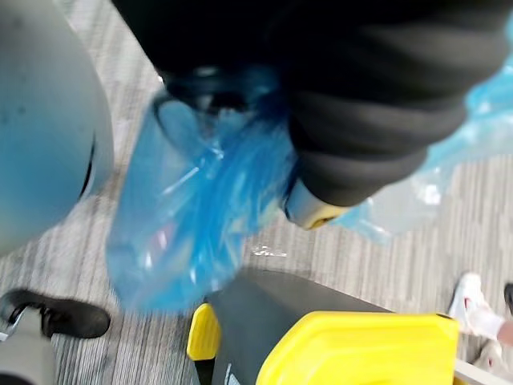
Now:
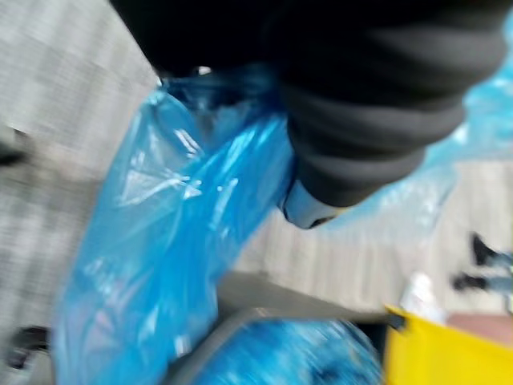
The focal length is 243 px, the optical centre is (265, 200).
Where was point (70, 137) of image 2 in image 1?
hidden
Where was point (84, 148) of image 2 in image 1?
hidden
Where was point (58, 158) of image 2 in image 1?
hidden
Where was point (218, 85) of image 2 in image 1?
on the gripper
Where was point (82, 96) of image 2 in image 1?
hidden
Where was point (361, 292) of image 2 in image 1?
[406, 291]
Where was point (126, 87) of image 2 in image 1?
hidden
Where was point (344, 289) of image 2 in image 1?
[388, 289]
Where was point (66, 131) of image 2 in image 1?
hidden
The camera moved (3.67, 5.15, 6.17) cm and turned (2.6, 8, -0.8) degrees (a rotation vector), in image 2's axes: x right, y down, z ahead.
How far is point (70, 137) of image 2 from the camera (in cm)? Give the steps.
In image 1: hidden, so can't triangulate
Depth by eye: about 46.5 cm
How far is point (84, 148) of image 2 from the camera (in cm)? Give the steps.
In image 1: hidden, so can't triangulate
Depth by eye: about 47.6 cm
